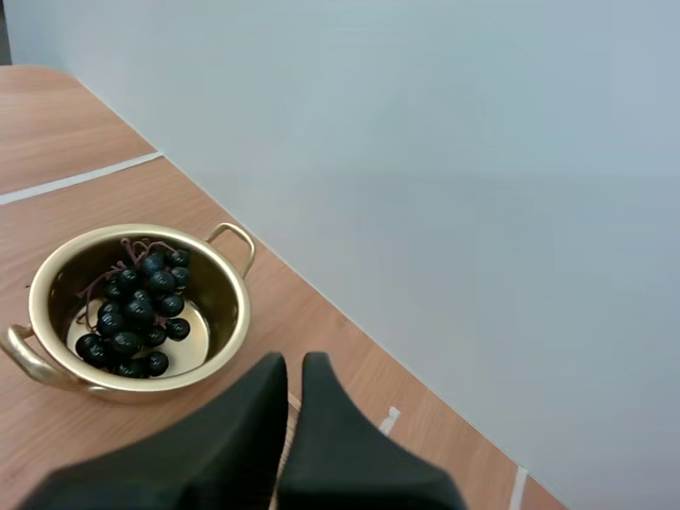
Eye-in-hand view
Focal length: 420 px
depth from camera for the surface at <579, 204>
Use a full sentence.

In camera coordinates, the surface at <579, 204> has a depth of 33.2 centimetres.

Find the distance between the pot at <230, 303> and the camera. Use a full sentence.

The z-distance from the camera to the pot at <230, 303> is 37.8 centimetres.

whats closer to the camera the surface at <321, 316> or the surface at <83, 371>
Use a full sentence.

Checking the surface at <321, 316> against the surface at <83, 371>, the one with less depth is the surface at <83, 371>.

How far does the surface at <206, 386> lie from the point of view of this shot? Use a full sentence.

By my estimate, the surface at <206, 386> is 38.4 centimetres from the camera.

